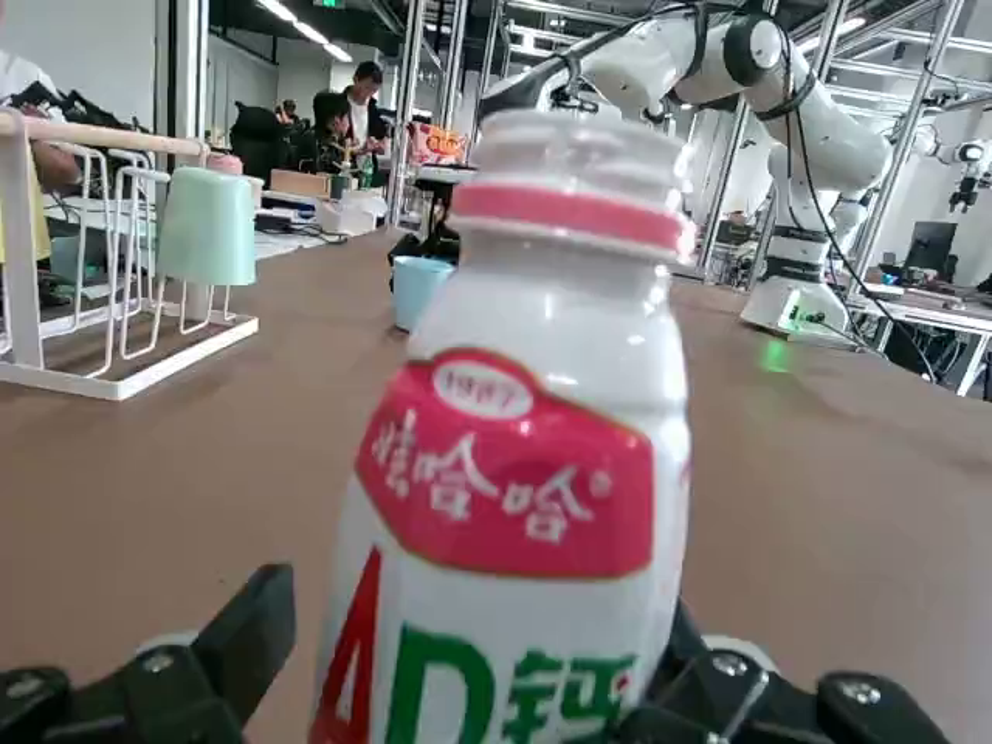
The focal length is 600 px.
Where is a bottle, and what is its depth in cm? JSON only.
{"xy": [526, 513], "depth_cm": 7.6}
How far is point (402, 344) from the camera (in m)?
0.676
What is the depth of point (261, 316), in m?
0.690
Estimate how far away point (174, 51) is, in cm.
68.2
